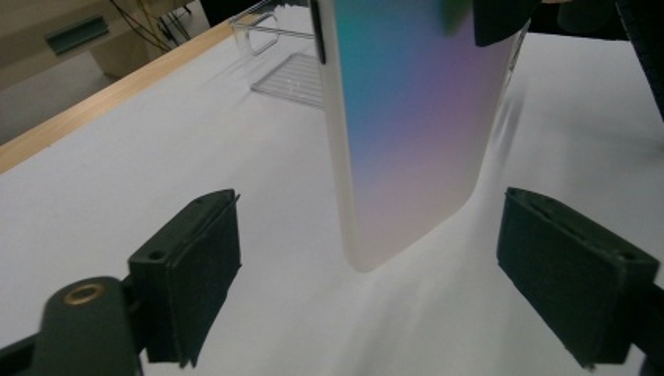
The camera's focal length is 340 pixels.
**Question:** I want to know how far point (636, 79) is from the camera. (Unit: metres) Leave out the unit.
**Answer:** 0.328

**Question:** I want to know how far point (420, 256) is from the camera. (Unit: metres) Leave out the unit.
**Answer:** 0.216

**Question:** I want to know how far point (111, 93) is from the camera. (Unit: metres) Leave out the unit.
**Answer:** 0.437

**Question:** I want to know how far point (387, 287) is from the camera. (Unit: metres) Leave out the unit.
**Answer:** 0.203

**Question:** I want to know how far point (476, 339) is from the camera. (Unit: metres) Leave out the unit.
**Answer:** 0.178

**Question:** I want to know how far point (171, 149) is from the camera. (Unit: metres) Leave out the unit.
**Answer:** 0.314

